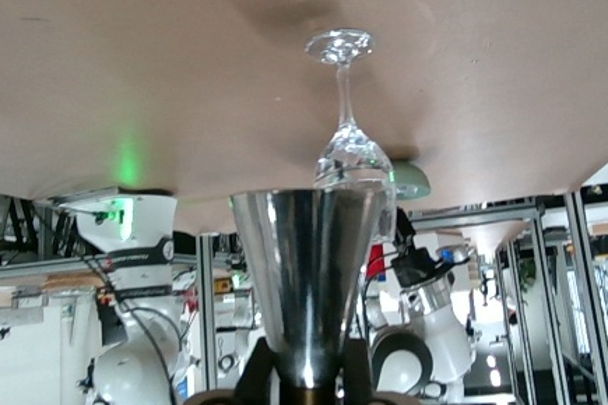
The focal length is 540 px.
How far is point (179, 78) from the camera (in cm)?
57.3
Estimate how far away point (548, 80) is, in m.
0.683
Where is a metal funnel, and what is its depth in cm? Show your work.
Pixel: (306, 238)
Edge pixels: (308, 191), (313, 387)
Size in the image = √((313 − 308)² + (387 − 191)²) = 196 px
Physical size ≈ 4.9 cm
Distance = focal length × physical size ÷ size in the image = 540 × 4.9 ÷ 196 = 13.5 cm
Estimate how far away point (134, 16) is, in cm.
44.3
